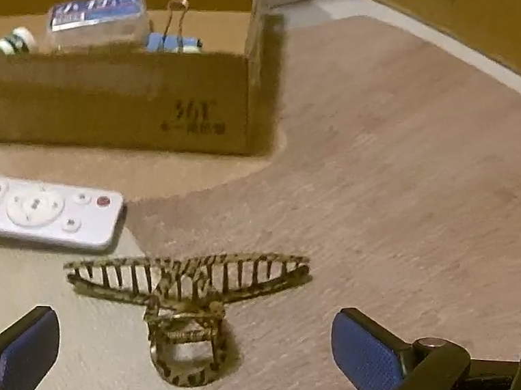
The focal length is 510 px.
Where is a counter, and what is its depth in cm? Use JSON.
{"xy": [436, 199], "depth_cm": 25.4}
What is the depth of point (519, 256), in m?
0.218
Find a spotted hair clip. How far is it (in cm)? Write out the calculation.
Position in the image: (190, 301)
Edge pixels: (187, 258), (192, 387)
Size in the image = √((192 - 187)² + (387 - 258)²) = 129 px
True size ≈ 5.2 cm
Distance = focal length × true size / size in the image = 510 × 5.2 / 129 = 20.6 cm
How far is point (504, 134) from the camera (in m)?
0.293
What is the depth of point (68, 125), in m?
0.295
